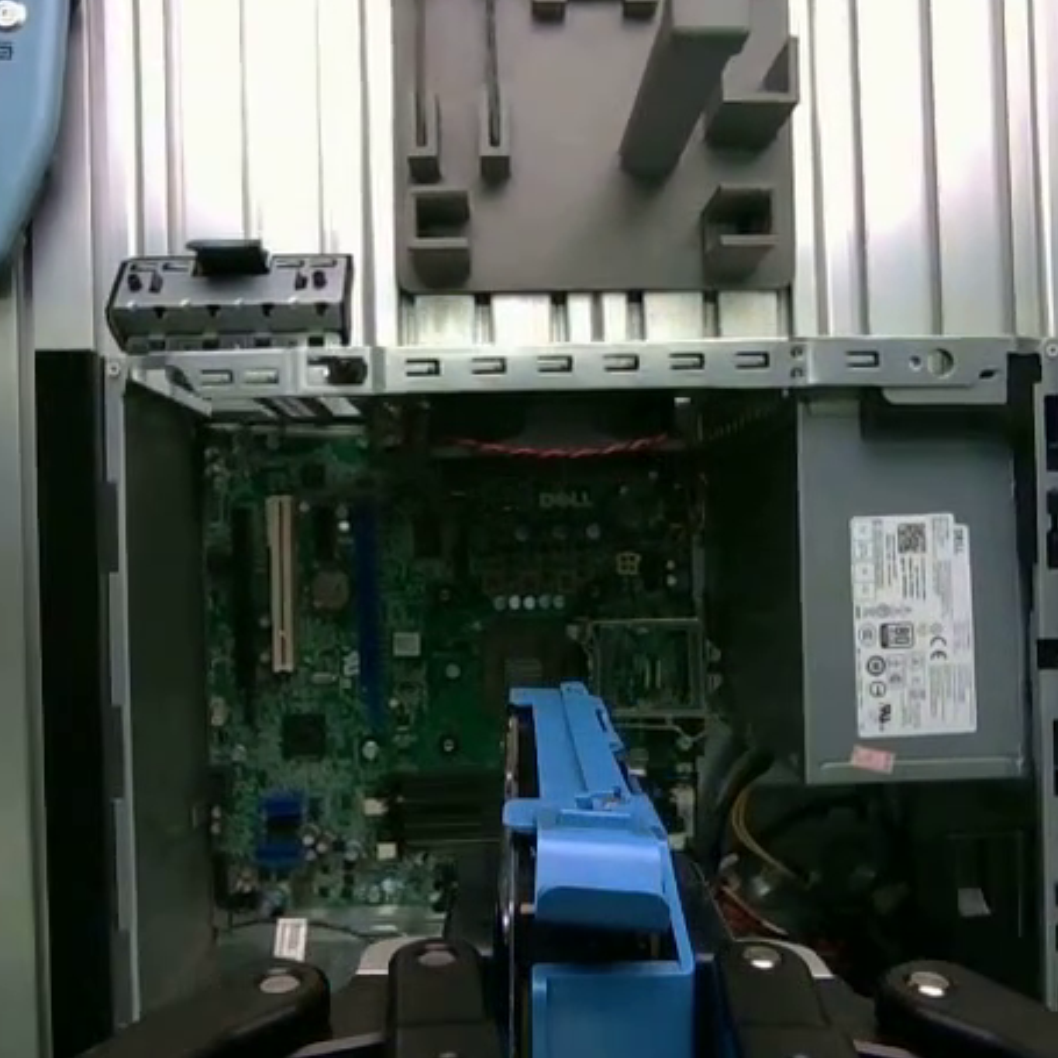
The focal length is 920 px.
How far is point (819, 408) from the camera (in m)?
0.322
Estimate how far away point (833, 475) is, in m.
0.323
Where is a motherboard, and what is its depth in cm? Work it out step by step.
Pixel: (391, 587)
Endpoints: (209, 671), (709, 663)
Size in the image = √((709 - 209)² + (671 - 663)²) = 500 px
True size ≈ 24.7 cm
Distance = focal length · true size / size in the image = 920 · 24.7 / 500 = 45.4 cm
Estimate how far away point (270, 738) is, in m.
0.457
